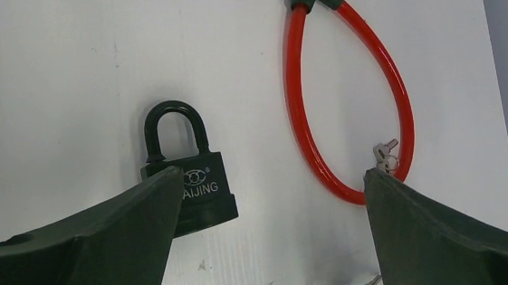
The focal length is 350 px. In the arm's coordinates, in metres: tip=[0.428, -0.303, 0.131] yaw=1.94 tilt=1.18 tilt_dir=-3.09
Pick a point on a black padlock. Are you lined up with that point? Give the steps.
Black padlock: at (209, 205)
Spot straight below the gripper: (172, 185)
Error right in the picture ≈ 0.015 m
Error up in the picture ≈ -0.013 m
Picture right, in the arm's axes = (cos(yaw), sin(yaw)) = (cos(1.94), sin(1.94)) = (-0.361, 0.933)
Picture up, in the arm's axes = (-sin(yaw), cos(yaw)) = (-0.933, -0.361)
Move = error right · picture right + error up · picture up = 0.015 · (-0.361, 0.933) + (-0.013) · (-0.933, -0.361) = (0.007, 0.019) m
Goal = tip + move = (0.428, -0.303) + (0.007, 0.019) = (0.435, -0.284) m
Length of the move = √(0.007² + 0.019²) = 0.02025 m
Lined up (within 0.02 m)? 0.02025 ≥ 0.02, so no
